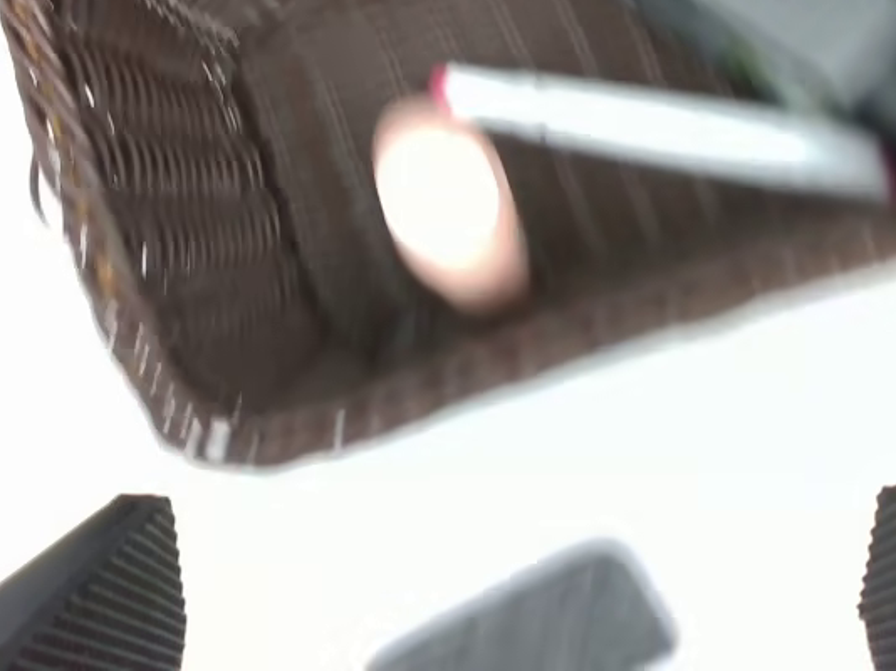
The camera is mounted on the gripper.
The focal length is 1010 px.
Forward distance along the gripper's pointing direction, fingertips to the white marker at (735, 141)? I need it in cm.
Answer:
19.7 cm.
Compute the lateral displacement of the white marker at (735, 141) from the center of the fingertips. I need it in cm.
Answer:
Right by 7.1 cm.
